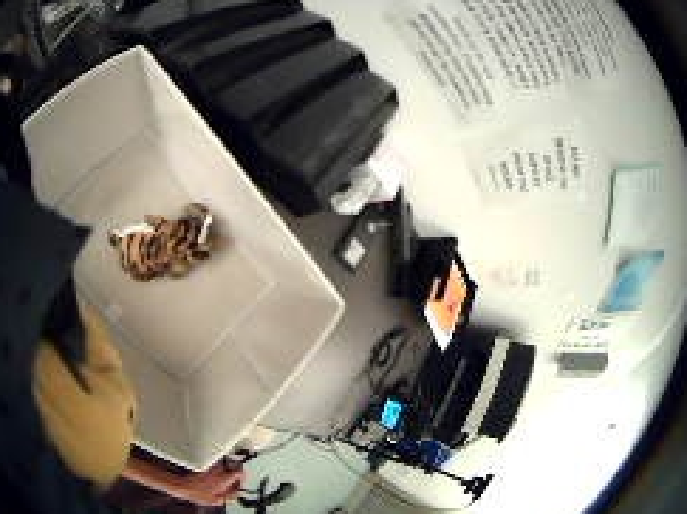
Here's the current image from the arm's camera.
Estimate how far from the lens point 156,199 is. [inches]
About 9.7 in from the camera.
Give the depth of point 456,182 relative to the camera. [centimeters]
It's 51.0 cm away.
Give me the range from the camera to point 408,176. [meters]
0.575 m.
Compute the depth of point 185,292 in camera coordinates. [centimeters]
Maybe 28.7 cm.
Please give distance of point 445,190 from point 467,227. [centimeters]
Around 14.7 cm.
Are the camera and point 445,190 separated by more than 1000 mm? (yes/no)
No
